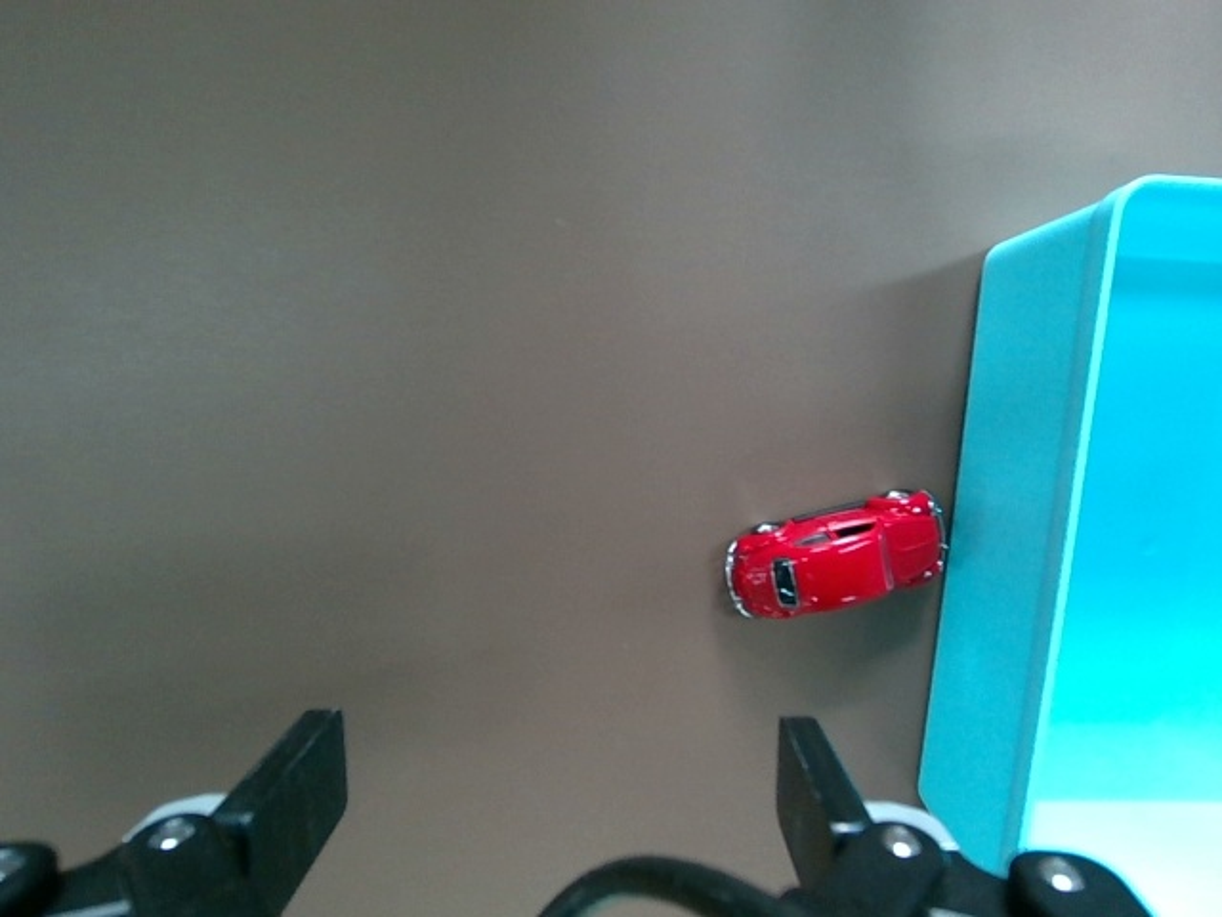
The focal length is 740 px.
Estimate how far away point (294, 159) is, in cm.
30.3
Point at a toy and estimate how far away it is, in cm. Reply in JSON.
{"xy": [837, 554], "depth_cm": 30.1}
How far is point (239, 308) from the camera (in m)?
0.31
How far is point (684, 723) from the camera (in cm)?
36.0
